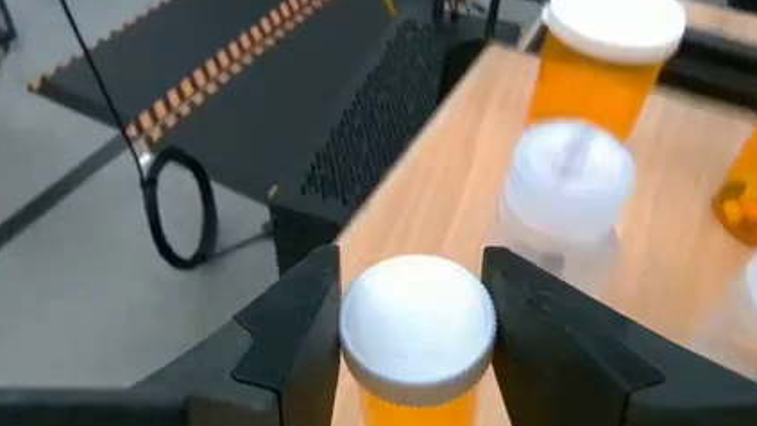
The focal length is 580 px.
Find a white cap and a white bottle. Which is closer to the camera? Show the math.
White cap: at (416, 314), depth ≈ 9.5 cm
White bottle: at (568, 190), depth ≈ 15.0 cm
Compare the depths: 9.5 < 15.0
Closer: white cap
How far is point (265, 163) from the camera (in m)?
1.639
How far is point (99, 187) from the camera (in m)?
1.575
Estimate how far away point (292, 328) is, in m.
0.074
